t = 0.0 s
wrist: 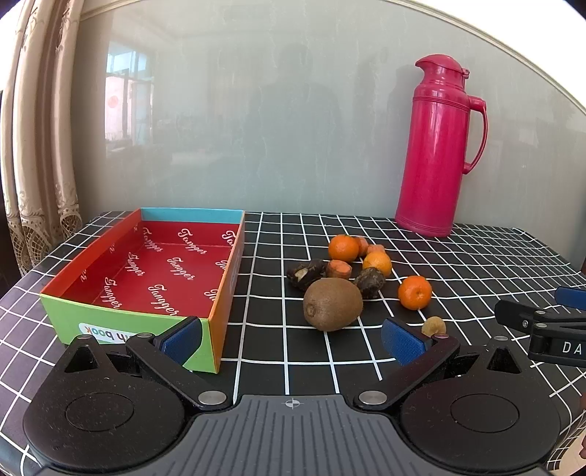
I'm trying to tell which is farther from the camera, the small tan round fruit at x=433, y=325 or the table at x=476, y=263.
the table
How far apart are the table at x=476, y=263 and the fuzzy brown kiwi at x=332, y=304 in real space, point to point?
34.7cm
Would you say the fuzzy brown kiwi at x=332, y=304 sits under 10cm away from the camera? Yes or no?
no
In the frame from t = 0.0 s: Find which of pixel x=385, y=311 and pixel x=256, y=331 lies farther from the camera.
pixel x=385, y=311
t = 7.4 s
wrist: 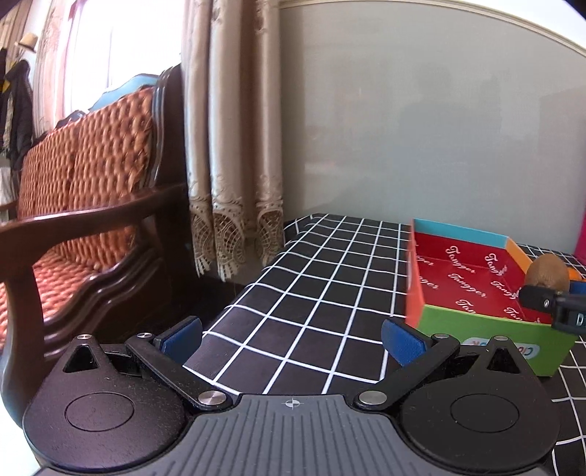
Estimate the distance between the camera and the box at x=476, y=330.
16.1cm
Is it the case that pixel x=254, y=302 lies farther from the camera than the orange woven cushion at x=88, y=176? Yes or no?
no
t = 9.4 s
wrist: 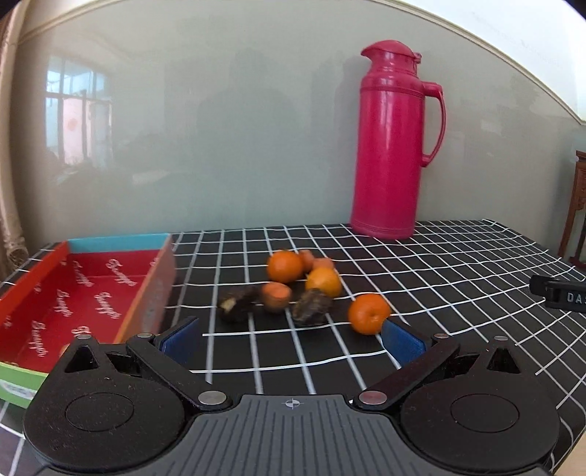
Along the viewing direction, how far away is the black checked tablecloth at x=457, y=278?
35.4cm
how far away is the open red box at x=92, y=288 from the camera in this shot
28.7cm
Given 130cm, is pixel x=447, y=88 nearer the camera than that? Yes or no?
yes
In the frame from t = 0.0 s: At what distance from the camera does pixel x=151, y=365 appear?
7.0cm
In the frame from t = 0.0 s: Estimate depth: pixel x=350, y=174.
58.2cm
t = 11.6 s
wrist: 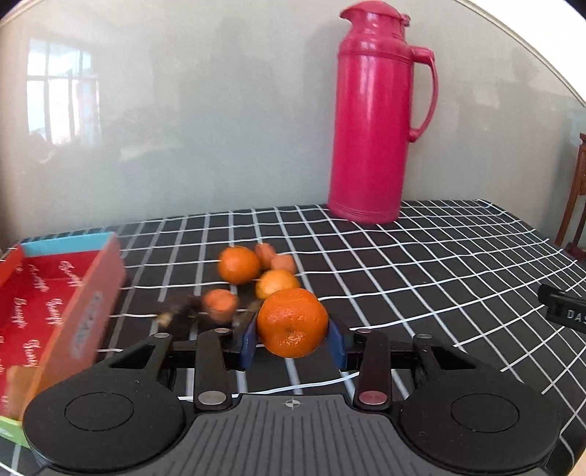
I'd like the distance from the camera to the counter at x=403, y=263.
33.8cm
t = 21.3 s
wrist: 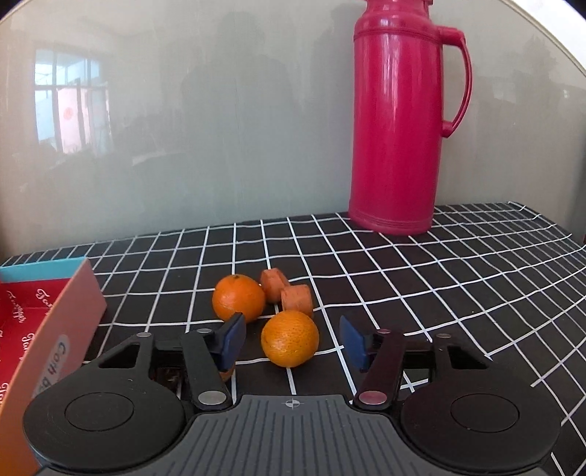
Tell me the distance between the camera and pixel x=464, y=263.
29.2cm
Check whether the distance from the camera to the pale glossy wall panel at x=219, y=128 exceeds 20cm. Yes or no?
yes
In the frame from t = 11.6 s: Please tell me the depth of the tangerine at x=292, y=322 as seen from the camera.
12.1cm
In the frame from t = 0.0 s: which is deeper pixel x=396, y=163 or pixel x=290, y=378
pixel x=396, y=163
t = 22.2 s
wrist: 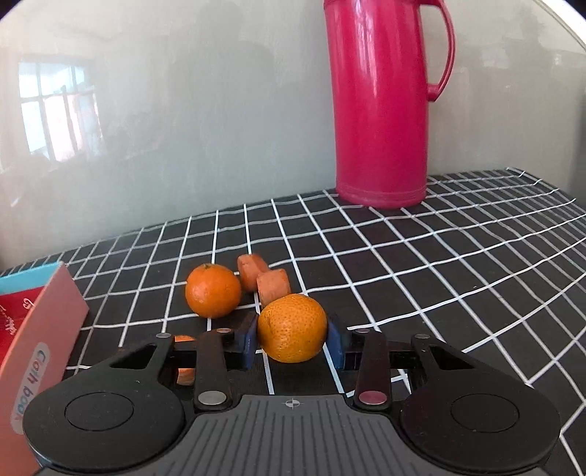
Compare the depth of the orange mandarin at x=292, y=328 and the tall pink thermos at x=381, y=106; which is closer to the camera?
the orange mandarin
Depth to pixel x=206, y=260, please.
27.5cm
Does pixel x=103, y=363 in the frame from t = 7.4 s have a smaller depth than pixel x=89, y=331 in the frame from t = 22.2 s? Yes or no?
yes
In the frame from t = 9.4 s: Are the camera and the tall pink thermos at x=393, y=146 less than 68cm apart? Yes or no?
yes
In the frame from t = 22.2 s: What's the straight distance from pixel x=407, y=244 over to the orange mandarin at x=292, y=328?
19.2cm
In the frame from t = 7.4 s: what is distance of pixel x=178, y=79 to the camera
53.2cm
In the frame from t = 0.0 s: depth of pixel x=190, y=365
18.9cm
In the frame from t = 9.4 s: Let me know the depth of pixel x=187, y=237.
47.4cm
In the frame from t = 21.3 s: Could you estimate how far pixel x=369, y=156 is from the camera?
34.2cm
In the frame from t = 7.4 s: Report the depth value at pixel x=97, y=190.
64.2cm
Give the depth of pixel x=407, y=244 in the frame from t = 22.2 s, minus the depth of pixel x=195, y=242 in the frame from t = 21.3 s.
-9.2cm
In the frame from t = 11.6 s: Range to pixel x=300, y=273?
31.3cm
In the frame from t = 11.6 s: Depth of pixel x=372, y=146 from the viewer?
39.2cm
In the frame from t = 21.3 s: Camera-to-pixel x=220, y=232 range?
37.8cm
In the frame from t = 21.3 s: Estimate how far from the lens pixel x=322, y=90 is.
36.7cm
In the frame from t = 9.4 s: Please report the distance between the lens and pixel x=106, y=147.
43.3cm
